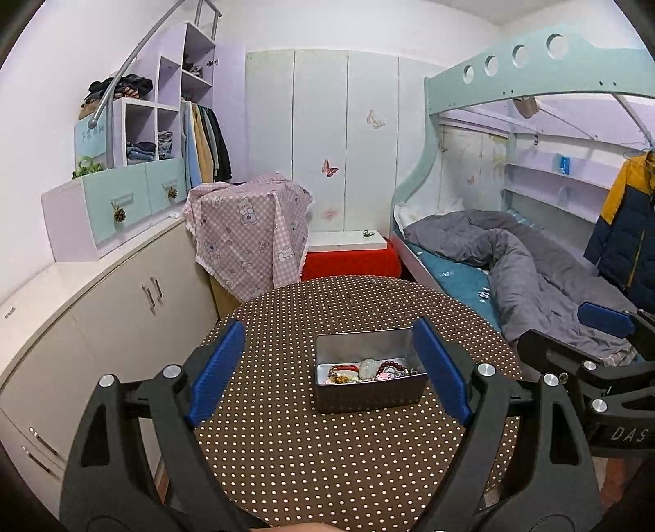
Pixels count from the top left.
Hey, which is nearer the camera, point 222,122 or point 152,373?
point 152,373

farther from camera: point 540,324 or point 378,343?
point 540,324

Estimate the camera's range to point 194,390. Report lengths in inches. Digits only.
2.7

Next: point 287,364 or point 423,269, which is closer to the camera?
point 287,364

